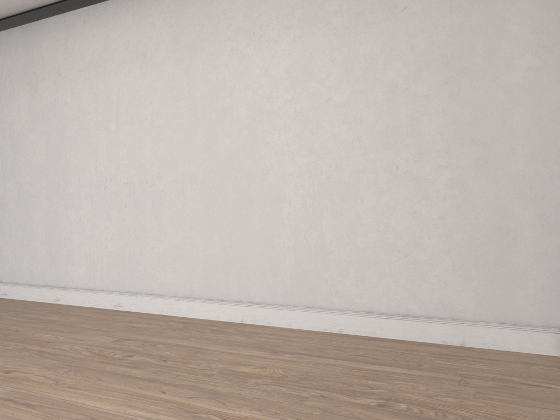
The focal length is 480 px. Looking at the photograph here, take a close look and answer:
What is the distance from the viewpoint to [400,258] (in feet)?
9.20

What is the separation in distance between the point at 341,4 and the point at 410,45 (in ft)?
1.73

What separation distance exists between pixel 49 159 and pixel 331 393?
3336mm

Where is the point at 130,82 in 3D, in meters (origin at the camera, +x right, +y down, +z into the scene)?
(-1.16, -1.02, 3.75)

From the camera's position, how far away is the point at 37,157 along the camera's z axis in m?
4.24

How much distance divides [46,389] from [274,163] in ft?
6.00

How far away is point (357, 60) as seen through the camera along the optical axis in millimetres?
2925

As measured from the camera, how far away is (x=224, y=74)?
11.0ft

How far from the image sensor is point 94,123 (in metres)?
3.92

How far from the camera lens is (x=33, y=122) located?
426cm

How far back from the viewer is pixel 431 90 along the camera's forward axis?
273 centimetres

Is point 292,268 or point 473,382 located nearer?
point 473,382

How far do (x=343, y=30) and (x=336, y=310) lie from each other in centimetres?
171

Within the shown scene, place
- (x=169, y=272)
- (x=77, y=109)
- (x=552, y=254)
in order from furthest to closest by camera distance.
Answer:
(x=77, y=109) > (x=169, y=272) > (x=552, y=254)

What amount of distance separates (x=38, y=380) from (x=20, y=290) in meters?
2.50

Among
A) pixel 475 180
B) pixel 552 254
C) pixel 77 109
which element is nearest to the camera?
pixel 552 254

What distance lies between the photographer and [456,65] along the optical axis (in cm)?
267

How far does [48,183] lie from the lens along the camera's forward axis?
13.7 ft

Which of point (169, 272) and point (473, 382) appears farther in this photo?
point (169, 272)

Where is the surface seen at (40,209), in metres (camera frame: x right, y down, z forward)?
(-2.08, -0.04, 4.22)

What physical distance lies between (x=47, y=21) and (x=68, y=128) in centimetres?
98

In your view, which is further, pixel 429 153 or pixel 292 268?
pixel 292 268

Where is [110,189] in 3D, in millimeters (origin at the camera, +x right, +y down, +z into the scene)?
(-1345, -196, 3841)
